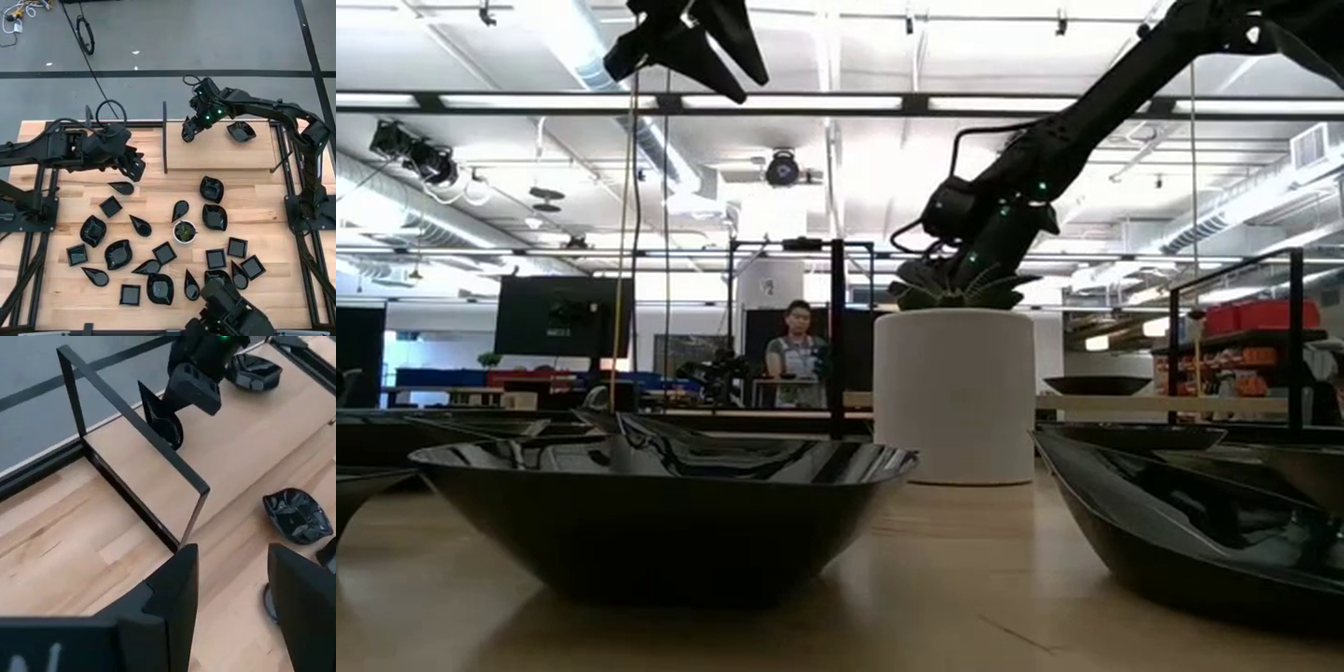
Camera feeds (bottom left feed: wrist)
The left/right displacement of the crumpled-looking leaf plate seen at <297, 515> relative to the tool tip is 4.6 inches to the right.
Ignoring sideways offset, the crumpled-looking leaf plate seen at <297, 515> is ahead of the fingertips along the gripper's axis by 12.0 inches.
